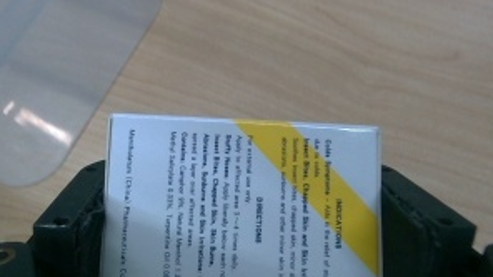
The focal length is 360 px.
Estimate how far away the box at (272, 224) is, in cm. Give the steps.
True size ≈ 5.9 cm
Edges: (106, 217), (379, 229)
Size in the image = sqrt((379 - 106)^2 + (229 - 217)^2) = 273 px
Depth = focal length * true size / size in the image = 360 * 5.9 / 273 = 7.8 cm
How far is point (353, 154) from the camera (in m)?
0.08
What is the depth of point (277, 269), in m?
0.07
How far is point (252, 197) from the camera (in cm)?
7.7
